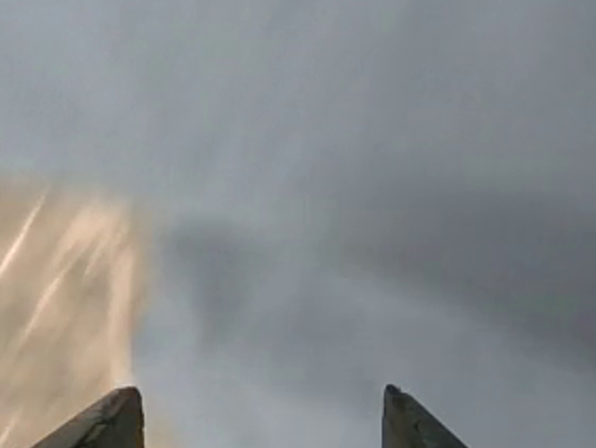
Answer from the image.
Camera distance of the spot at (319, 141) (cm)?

19.1cm

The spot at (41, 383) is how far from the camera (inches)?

9.6in

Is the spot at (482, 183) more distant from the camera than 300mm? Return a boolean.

False

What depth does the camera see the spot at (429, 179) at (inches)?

7.4in

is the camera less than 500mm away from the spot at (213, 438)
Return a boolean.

True

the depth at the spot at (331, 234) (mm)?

199mm

